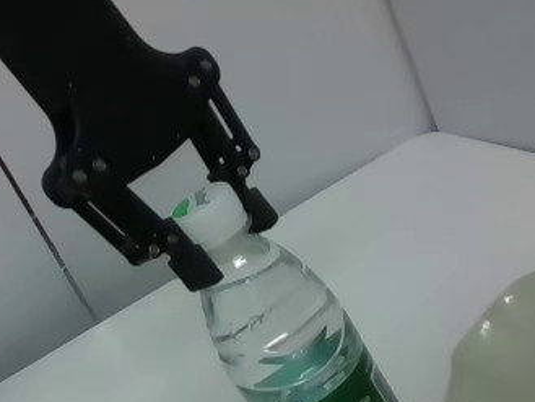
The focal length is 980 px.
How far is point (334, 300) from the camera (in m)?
0.431
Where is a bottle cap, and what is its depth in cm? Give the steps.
Pixel: (210, 217)
Edge pixels: (185, 232), (238, 200)
Span in the image = sqrt((238 - 185)**2 + (232 - 200)**2) = 62 px
True span ~ 2.5 cm
Distance from the camera = focal length * true span / span in the image = 980 * 2.5 / 62 = 39.5 cm
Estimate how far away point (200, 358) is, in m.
0.720
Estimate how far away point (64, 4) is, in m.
0.349
